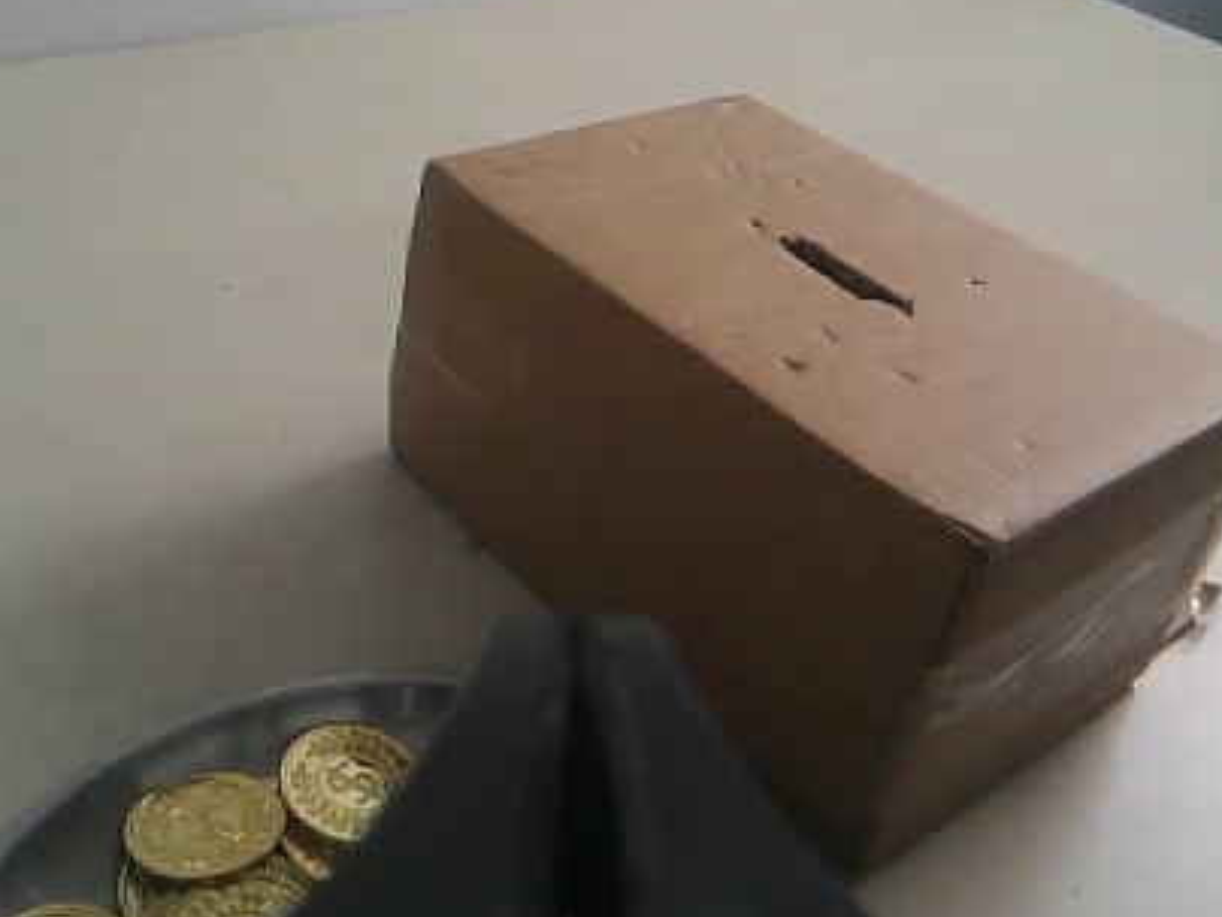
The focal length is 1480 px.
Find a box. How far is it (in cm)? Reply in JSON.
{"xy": [754, 397], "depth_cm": 33.2}
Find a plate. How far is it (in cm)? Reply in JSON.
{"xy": [65, 851], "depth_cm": 31.7}
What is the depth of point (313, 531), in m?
0.433
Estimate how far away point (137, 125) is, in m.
0.643
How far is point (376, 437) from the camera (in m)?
0.475
